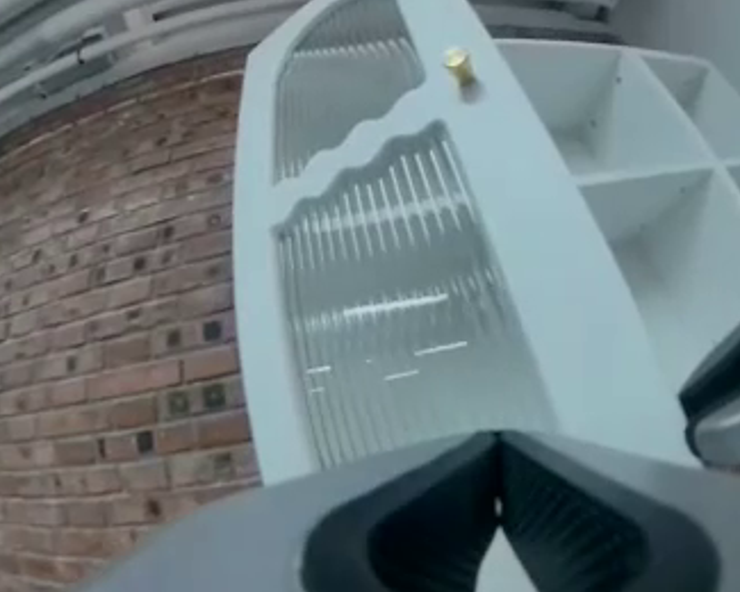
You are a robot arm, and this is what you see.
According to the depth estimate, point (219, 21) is 35 inches from the camera.
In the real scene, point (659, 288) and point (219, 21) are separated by 55 inches, point to point.
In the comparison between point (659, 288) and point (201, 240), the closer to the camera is point (659, 288).
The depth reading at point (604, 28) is 37 inches.
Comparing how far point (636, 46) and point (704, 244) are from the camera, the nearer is point (704, 244).
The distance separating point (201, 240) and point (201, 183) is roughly 6 inches.
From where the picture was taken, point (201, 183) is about 31 inches away.
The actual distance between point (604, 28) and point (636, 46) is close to 7 inches.
